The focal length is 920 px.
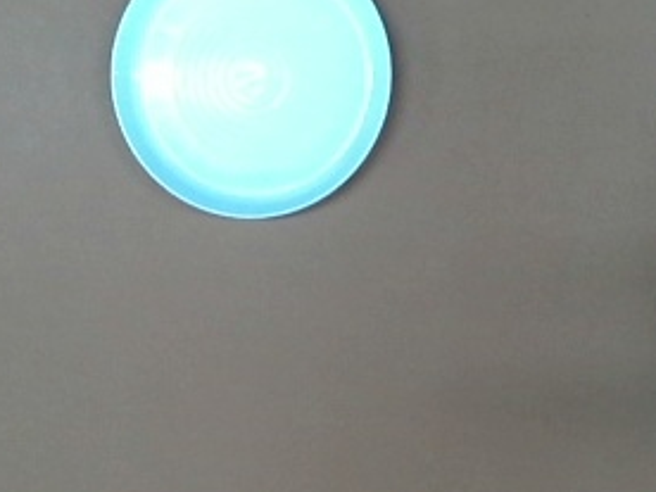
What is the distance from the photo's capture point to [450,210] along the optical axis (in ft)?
2.040

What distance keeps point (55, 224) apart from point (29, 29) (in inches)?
5.27

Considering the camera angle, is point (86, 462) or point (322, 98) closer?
point (322, 98)

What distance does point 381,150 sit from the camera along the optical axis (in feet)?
2.038

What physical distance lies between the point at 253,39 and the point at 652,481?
405 mm

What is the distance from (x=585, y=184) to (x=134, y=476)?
1.230ft

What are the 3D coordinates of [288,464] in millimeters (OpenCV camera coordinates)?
(-28, 155, 647)

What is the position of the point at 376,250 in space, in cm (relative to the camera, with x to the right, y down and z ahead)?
(3.3, 0.3, 62.8)

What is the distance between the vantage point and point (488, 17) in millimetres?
608

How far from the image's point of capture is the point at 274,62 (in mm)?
613

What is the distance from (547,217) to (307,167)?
6.45 inches

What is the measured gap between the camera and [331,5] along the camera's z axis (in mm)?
604

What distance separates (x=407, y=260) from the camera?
2.057ft

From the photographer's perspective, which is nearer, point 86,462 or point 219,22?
point 219,22

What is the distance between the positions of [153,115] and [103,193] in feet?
0.216

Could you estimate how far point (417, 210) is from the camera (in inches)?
24.54

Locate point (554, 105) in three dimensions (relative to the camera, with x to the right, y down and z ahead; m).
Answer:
(0.149, -0.092, 0.610)

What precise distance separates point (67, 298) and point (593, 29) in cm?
40.0

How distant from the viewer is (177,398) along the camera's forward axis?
0.648m

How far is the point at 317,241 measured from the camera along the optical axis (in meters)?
0.630
